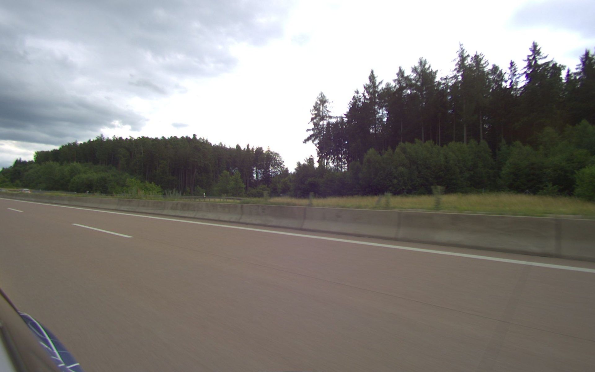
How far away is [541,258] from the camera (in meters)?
6.29

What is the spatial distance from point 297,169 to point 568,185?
158 feet

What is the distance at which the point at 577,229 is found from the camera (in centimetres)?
644

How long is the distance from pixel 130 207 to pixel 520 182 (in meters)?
51.4

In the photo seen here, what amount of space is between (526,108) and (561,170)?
30678 mm

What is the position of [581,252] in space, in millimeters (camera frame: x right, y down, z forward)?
(5843, 1333, 6255)

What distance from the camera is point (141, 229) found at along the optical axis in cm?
1195

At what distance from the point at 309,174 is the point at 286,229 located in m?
58.9

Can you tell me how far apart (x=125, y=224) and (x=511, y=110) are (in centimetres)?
8130

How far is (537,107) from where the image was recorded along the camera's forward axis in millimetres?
62868

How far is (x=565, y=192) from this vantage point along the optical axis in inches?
1682

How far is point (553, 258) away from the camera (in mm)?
6436

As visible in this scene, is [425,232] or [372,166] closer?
[425,232]

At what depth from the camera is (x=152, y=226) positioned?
12776 millimetres

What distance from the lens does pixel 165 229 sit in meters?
11.8

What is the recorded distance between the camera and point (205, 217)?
591 inches

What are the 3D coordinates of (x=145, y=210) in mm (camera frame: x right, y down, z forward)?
(-9313, 1530, 19512)

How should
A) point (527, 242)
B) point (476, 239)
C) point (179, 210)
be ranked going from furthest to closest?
point (179, 210) → point (476, 239) → point (527, 242)

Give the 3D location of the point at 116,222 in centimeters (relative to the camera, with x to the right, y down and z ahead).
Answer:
(-827, 172, 1451)

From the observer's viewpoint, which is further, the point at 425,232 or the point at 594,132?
the point at 594,132

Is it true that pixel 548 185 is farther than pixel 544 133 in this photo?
No

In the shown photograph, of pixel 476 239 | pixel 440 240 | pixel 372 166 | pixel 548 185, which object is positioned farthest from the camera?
pixel 372 166

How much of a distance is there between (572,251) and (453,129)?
74.1m
